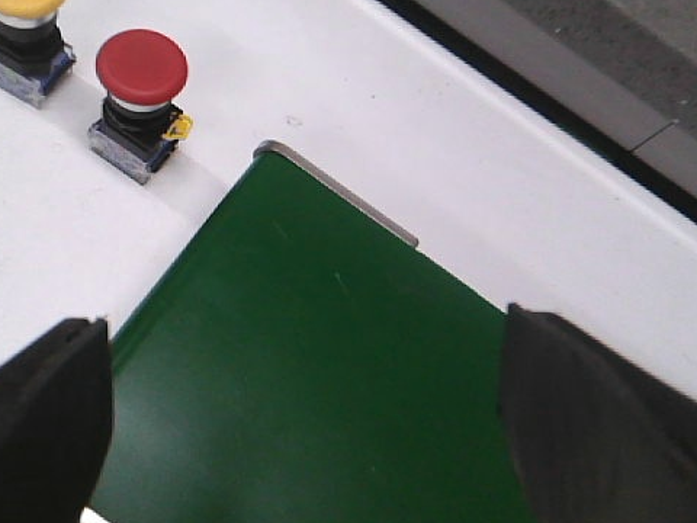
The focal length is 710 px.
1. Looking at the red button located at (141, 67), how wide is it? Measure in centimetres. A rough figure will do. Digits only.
4
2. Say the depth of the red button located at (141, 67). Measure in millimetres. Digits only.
299
